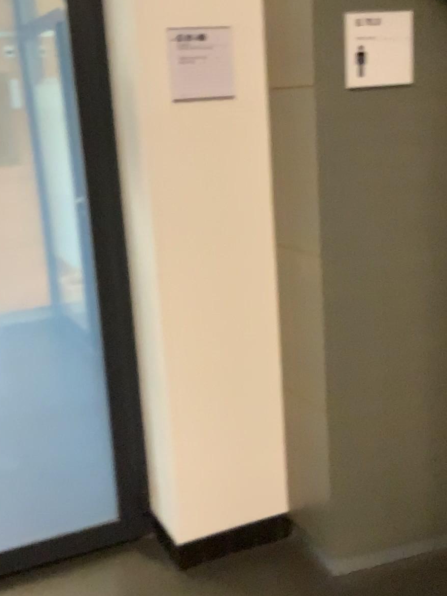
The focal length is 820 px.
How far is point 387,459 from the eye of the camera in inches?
107

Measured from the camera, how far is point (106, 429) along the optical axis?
292 centimetres

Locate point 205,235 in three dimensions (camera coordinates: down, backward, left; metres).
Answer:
(-0.20, -2.65, 0.06)

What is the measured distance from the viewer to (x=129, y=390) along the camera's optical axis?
291cm

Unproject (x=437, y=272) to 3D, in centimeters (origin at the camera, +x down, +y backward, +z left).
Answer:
(-8, -262, -69)

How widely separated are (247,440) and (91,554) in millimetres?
703

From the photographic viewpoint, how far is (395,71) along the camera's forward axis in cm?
241

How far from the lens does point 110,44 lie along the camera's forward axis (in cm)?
267

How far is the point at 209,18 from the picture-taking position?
8.25 ft

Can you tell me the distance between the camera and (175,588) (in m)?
2.73

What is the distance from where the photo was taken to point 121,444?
117 inches

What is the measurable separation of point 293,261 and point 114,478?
1026 mm

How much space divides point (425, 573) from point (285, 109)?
1.60 m

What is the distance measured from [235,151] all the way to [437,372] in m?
0.98

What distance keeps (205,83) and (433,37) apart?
705 millimetres

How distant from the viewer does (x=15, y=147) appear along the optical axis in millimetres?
2628

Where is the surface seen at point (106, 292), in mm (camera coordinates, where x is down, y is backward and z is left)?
(-20, -2856, 409)

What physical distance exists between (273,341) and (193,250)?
0.45 m
